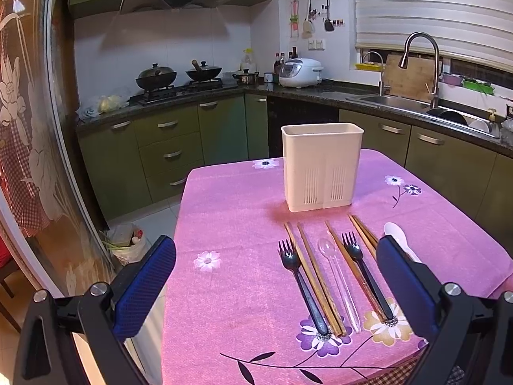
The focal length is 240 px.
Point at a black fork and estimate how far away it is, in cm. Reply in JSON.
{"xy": [303, 291], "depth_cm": 29.8}
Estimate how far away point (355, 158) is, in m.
0.43
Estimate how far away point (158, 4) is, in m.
1.43
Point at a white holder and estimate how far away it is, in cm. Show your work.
Pixel: (322, 167)
Edge pixels: (322, 123), (325, 208)
Size in pixels = √((325 − 322)² + (208 − 123)²) = 85 px
Physical size ≈ 16.6 cm
Distance from the camera = focal length × physical size / size in pixels = 240 × 16.6 / 85 = 46.9 cm
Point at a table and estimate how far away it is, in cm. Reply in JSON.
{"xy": [214, 197], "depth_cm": 52.4}
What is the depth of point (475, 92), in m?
1.01
